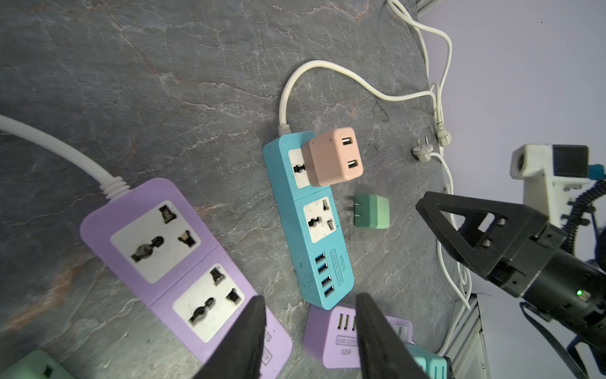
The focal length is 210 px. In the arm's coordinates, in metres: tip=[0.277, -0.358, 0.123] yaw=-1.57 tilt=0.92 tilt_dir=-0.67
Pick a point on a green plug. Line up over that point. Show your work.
Green plug: at (371, 206)
Spot straight below the gripper: (237, 281)
Error right in the picture ≈ 0.168 m
Error up in the picture ≈ 0.063 m
Picture right, in the arm's axes = (cos(yaw), sin(yaw)) = (cos(-1.57), sin(-1.57)) = (0.001, -1.000)
Picture up, in the arm's axes = (-sin(yaw), cos(yaw)) = (1.000, 0.001)
Move = error right · picture right + error up · picture up = 0.168 · (0.001, -1.000) + 0.063 · (1.000, 0.001) = (0.063, -0.168) m
Target = tip + move = (0.277, -0.358) + (0.063, -0.168) = (0.340, -0.526) m
Distance to move = √(0.063² + (-0.168)²) = 0.179 m
Already lined up (within 0.02 m)? 0.179 ≥ 0.02, so no
